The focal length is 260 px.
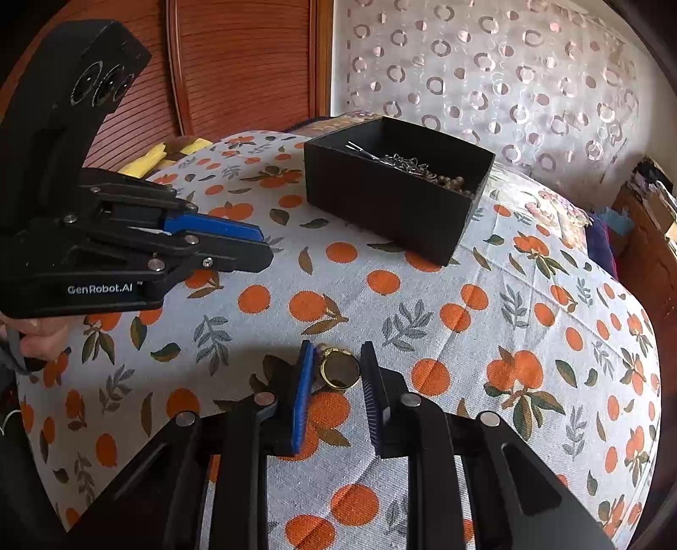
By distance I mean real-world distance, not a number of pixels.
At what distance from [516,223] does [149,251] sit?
290mm

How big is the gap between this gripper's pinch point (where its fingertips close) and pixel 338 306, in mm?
32

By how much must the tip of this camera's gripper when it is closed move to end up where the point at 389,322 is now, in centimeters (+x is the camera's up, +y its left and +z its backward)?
(1.6, -2.8, -1.4)

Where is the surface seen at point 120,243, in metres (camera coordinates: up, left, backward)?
(0.016, 0.081, -0.072)

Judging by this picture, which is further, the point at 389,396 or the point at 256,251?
the point at 256,251

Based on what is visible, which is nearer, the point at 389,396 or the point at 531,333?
the point at 389,396

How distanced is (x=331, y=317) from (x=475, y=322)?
3.45 inches

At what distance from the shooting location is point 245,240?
12.7 centimetres

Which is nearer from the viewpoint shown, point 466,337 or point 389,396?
point 389,396

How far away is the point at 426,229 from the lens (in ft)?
0.520

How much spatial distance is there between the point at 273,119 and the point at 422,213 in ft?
3.652

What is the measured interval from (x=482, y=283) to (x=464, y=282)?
15mm

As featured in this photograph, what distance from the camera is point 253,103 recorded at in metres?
0.822

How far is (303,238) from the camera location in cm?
18.7

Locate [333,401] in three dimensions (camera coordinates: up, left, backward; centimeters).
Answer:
(-5.5, 0.2, -11.5)

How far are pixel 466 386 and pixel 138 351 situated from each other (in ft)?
0.629

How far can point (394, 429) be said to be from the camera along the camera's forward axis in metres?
0.071

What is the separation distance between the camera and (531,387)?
0.113 metres

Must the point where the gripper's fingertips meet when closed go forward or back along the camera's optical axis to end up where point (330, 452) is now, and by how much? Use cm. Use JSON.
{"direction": "back", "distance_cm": 3.0}

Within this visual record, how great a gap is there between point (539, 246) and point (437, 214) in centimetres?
14.3

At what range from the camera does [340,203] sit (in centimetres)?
19.1

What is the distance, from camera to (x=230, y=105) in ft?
2.443

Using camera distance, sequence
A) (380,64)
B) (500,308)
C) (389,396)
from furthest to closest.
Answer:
(380,64)
(500,308)
(389,396)

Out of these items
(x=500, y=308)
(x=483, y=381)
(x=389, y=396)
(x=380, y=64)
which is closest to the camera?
(x=389, y=396)

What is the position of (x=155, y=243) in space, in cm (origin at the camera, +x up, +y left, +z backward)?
(1.6, 6.9, -8.1)

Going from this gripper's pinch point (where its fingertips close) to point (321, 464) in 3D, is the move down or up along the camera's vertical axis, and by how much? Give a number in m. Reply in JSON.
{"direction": "down", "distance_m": 0.042}

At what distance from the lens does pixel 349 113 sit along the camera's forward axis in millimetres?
1185
